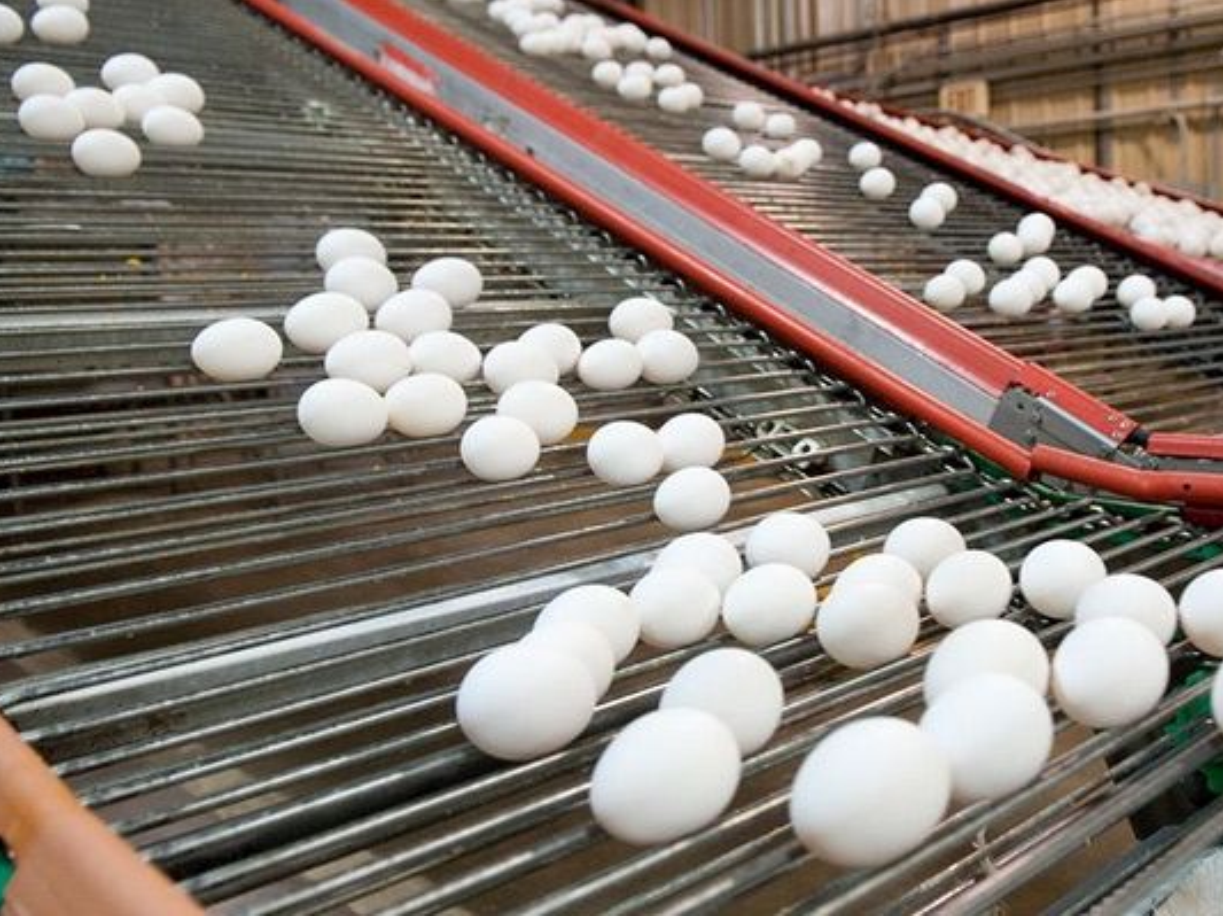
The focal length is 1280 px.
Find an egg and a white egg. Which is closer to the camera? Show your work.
Egg: pixel (868, 793), depth ≈ 39.8 cm
White egg: pixel (524, 703), depth ≈ 45.9 cm
Compare the depths: 39.8 < 45.9
Closer to the camera: egg
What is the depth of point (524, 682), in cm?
46.0
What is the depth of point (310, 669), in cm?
52.0
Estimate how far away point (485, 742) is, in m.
0.462
